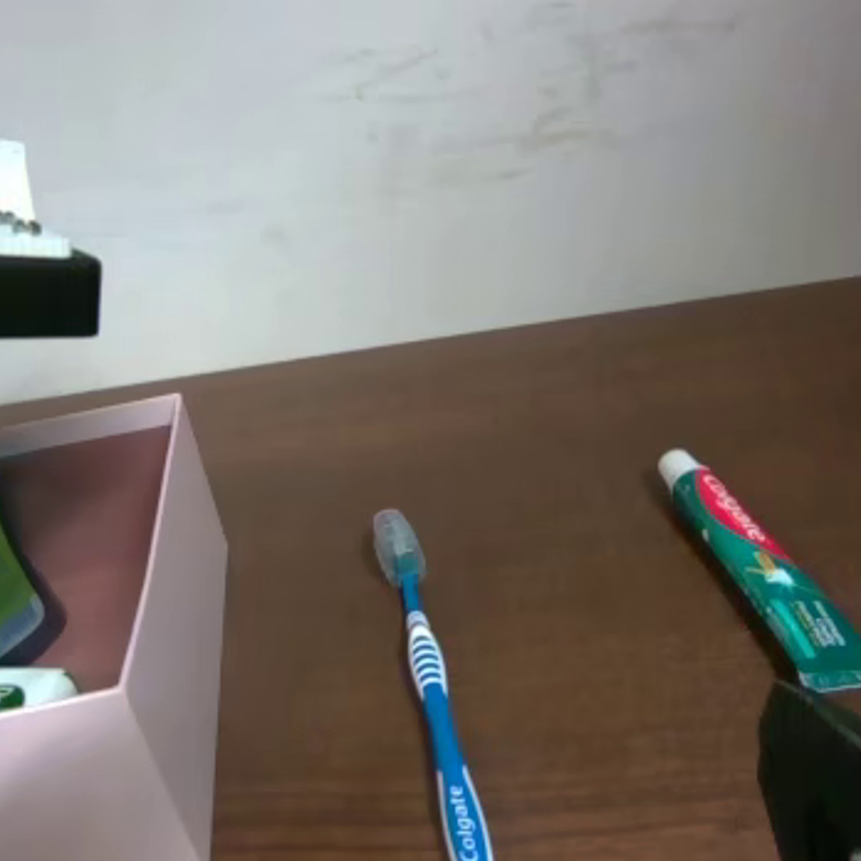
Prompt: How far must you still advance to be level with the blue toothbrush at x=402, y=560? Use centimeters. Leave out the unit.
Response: 24.2

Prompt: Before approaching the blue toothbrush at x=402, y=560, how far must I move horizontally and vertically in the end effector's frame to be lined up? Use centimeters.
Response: 3.0 right, 13.1 down

